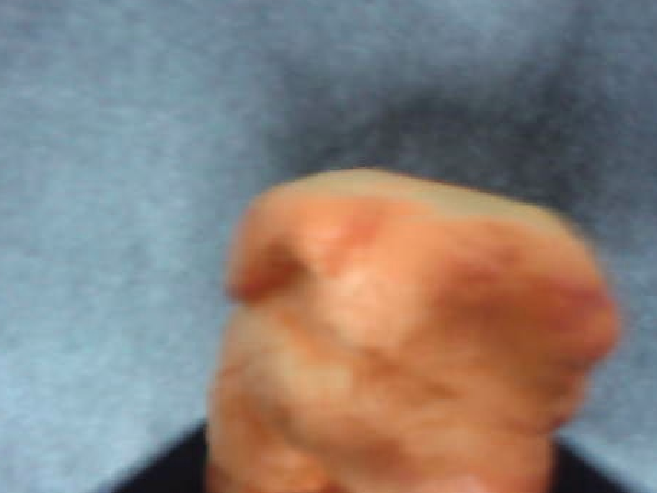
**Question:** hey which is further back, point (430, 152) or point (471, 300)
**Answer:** Probably point (430, 152).

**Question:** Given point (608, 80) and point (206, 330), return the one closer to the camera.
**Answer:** Point (608, 80), it seems.

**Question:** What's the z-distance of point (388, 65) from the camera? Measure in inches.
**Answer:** It's 4.4 inches away.

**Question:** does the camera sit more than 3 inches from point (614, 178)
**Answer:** yes

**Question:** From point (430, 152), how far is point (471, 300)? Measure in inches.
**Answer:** roughly 1.8 inches

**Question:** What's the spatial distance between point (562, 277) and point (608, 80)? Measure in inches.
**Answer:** roughly 1.8 inches

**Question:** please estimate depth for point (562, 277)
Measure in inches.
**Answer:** 3.0 inches or so.

